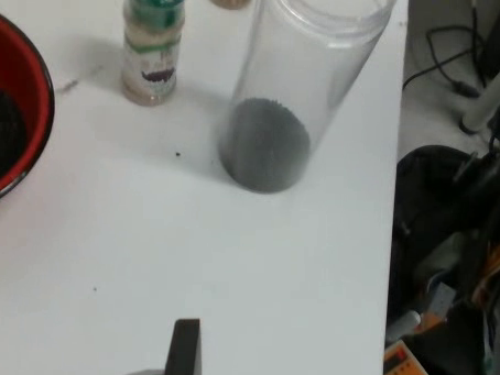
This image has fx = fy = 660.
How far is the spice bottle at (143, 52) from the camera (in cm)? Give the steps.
True size: about 3.6 cm
Edge pixels: (123, 52), (179, 53)
Apparent size = sqrt((179 - 123)^2 + (53 - 52)^2) = 56 px
Distance from the camera = focal length * true size / apparent size = 660 * 3.6 / 56 = 42.4 cm
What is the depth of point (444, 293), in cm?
73.5
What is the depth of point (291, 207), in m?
0.462
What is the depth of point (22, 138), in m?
0.419
